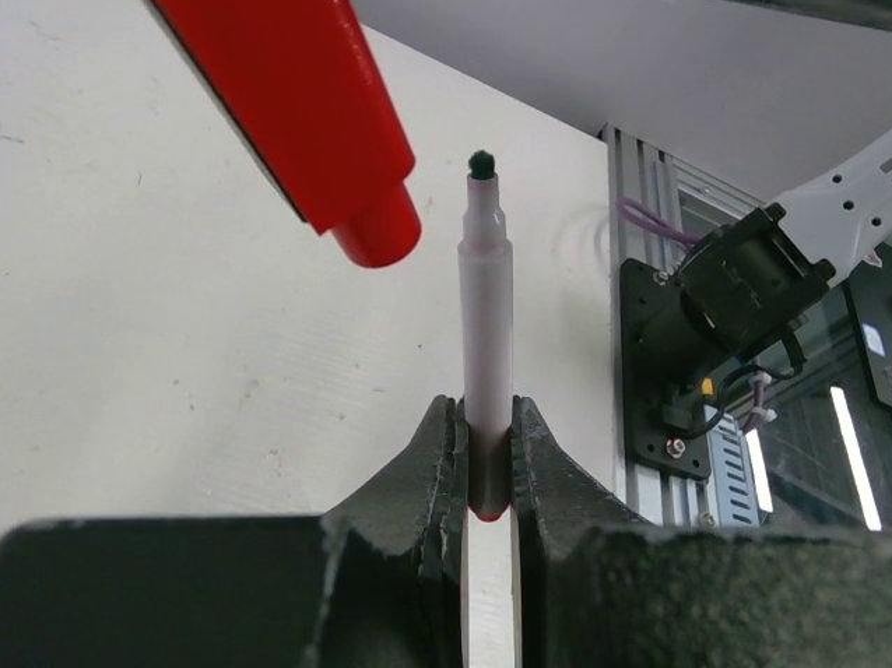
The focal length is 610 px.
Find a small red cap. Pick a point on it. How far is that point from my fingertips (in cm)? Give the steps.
Where the fingertips would meet: pixel (493, 412), depth ≈ 14.9 cm
Small red cap: pixel (379, 235), depth ≈ 9.0 cm
Forward = object depth - fingertip depth = 9.0 - 14.9 = -5.9 cm
Right of the fingertips ≈ -1.6 cm
Down from the fingertips ≈ -3.3 cm
Straight-line distance = sqrt(forward^2 + right^2 + down^2) = sqrt((-5.9)^2 + (-1.6)^2 + (-3.3)^2) = 6.9 cm
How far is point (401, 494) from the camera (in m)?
0.087
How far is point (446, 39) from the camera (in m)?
0.595
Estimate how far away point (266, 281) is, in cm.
36.9
